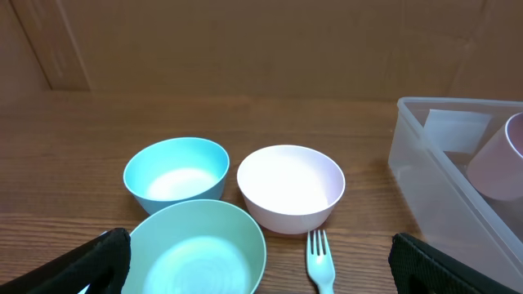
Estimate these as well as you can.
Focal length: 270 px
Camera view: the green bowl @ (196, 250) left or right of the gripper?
Confirmed: left.

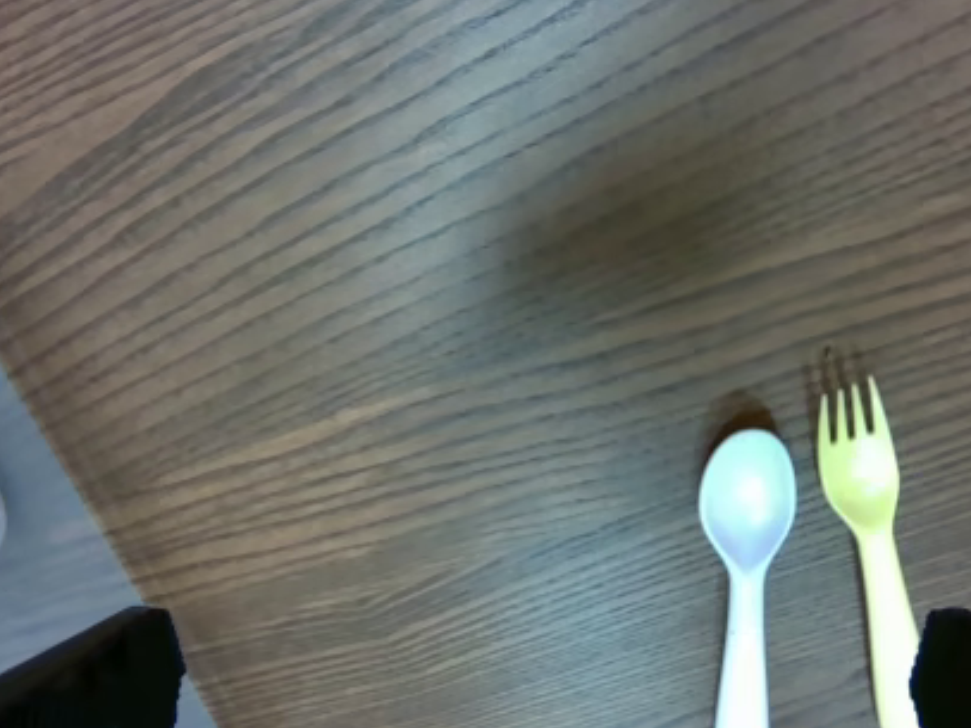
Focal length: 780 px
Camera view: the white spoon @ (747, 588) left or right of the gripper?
Confirmed: right.

